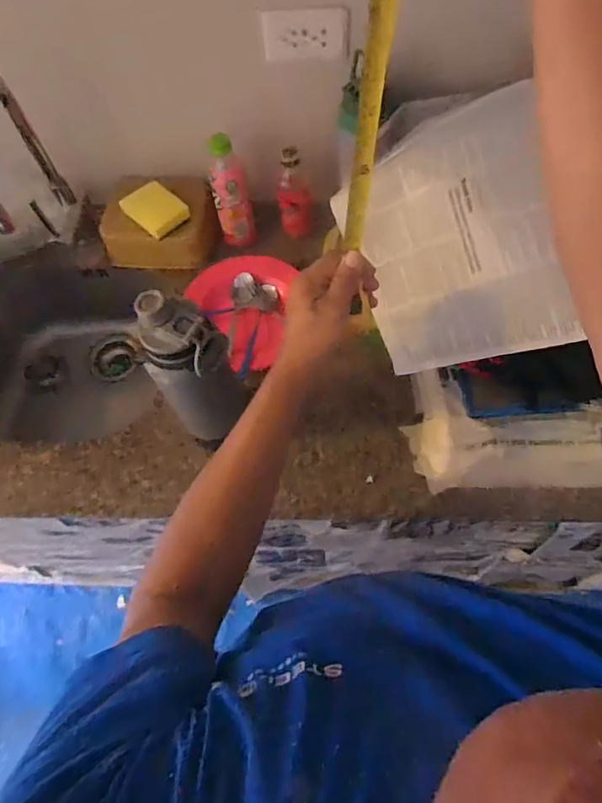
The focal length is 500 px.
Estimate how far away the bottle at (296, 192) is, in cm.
85.1
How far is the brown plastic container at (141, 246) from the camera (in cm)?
88.5
